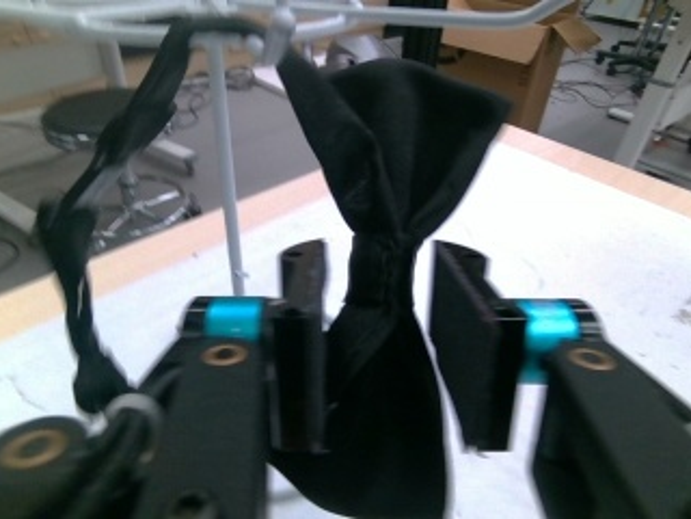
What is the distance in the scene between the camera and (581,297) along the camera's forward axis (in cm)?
35.6

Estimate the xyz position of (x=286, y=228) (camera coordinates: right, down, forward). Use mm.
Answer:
(-51, -27, 399)

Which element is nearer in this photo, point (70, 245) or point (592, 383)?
point (592, 383)

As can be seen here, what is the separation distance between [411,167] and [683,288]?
38.4 centimetres

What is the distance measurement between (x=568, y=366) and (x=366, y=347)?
0.031 meters

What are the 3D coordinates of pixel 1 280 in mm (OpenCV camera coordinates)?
(-938, 56, 1233)

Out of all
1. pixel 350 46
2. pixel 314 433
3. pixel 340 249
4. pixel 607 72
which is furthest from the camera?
pixel 607 72

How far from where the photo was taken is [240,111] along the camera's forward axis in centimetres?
228.6

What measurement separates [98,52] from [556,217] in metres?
1.715

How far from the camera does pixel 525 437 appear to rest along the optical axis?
0.258 m

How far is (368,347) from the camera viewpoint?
0.081m

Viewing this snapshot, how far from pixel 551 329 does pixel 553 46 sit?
1.997 m

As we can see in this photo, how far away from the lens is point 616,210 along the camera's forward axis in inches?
18.18

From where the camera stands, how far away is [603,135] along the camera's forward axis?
2249 millimetres

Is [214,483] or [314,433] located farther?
[314,433]

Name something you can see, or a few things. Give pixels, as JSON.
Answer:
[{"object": "black bow tie", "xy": [394, 195]}]

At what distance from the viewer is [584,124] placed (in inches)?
91.99

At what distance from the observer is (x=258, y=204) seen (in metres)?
0.454
